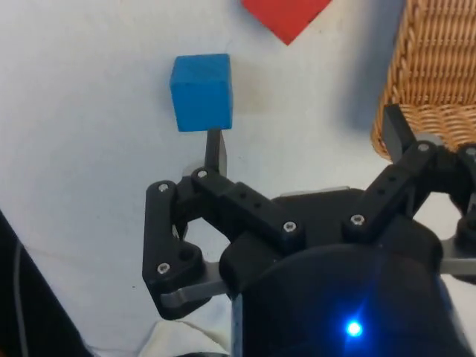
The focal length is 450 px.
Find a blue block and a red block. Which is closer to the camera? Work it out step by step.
Blue block: at (201, 81), depth ≈ 37.7 cm
Red block: at (286, 18), depth ≈ 33.9 cm
Compare the depths: 33.9 < 37.7
Closer: red block
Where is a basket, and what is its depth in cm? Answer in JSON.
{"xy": [432, 71], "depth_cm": 40.2}
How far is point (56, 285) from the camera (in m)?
0.65
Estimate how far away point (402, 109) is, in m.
0.42
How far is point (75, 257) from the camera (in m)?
0.61
